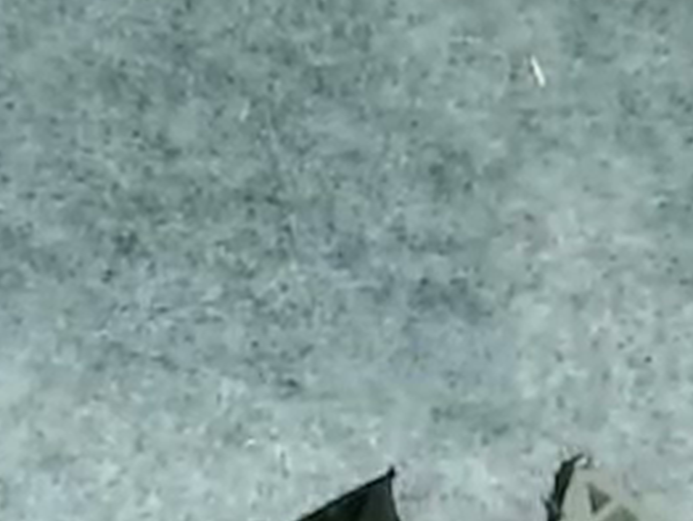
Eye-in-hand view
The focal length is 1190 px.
- How far does the bare grey felt cover at (247, 104) lie from the point of view of this shot? Tell me briefly.
- That's 0.127 m.
- How far does the spot at (167, 40) lie from the point of view of this shot? Tell me briefly.
- That's 0.126 m.
- How far does the spot at (220, 437) lie from the point of view of this shot? Tell me briefly.
- That's 0.135 m.
- How far does the spot at (263, 445) lie from the point of view of this shot? Tell me briefly.
- That's 0.134 m.
